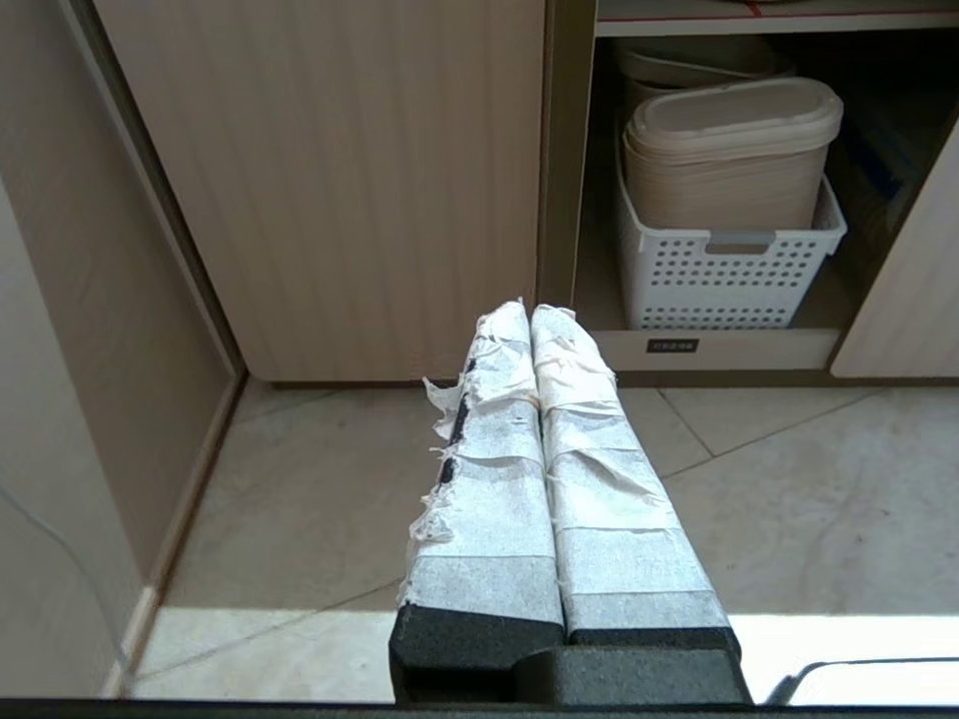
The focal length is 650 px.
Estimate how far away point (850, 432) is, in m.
0.916
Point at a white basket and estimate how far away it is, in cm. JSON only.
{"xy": [710, 281], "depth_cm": 85.8}
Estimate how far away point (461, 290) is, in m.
0.831
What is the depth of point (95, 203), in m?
0.666
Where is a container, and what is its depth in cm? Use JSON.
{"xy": [724, 143], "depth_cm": 74.2}
